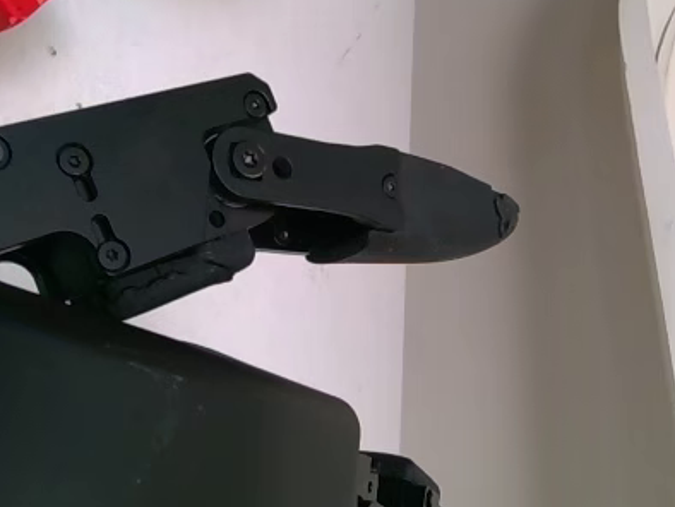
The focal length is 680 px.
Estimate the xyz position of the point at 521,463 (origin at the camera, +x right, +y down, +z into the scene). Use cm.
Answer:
(20.4, 23.4, 76.5)

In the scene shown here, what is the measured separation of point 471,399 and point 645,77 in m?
0.406

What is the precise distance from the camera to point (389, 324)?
0.719 metres

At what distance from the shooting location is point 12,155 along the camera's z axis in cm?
7.5

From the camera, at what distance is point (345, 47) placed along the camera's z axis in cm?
67.0

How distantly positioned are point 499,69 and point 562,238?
0.284 m

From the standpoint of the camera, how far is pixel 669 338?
62.1 cm

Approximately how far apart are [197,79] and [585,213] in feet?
1.966

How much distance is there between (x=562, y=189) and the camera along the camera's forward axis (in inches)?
34.45

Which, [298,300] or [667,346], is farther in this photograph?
[667,346]

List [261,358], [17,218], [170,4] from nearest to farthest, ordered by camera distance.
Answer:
[17,218] → [170,4] → [261,358]

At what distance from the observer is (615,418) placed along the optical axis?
0.746 metres

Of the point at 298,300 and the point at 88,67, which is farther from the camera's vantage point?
the point at 298,300

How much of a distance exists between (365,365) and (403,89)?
1.291 feet

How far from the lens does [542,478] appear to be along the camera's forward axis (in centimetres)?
75.0

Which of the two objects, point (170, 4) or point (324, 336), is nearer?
point (170, 4)

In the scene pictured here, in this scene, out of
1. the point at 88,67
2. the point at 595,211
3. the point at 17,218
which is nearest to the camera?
the point at 17,218

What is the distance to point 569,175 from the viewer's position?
878 millimetres

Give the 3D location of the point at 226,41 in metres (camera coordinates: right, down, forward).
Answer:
(-0.073, -0.140, 0.438)

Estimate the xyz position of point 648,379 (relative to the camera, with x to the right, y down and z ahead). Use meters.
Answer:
(0.337, 0.136, 0.748)

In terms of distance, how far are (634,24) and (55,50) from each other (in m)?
0.664

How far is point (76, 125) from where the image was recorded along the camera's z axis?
80mm

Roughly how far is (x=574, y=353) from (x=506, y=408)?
0.100 meters
